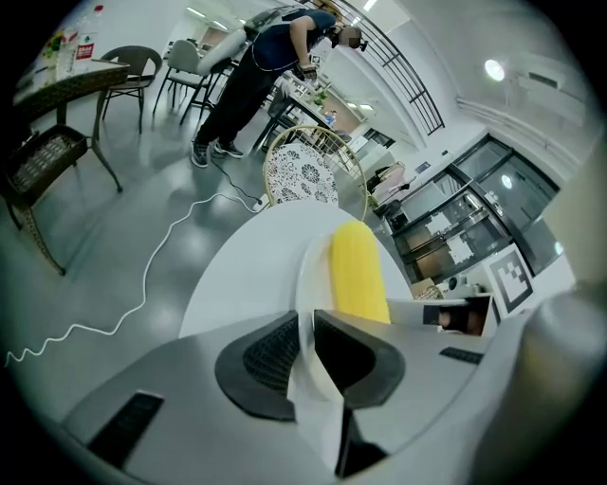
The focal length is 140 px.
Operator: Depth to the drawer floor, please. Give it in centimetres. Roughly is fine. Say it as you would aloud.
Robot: Drawer floor not visible.
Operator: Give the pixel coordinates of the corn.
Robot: (358,272)
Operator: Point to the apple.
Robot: Not in the image.
